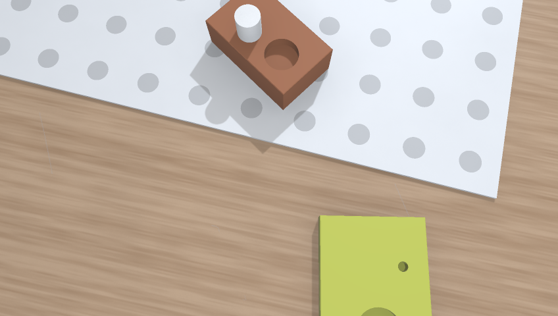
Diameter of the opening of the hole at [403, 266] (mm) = 7 millimetres
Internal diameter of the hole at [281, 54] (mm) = 25 millimetres
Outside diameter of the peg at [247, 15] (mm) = 18 millimetres
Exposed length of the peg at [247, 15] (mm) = 20 millimetres
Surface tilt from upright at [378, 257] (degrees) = 90°
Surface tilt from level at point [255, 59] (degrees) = 0°
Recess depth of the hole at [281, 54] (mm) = 8 millimetres
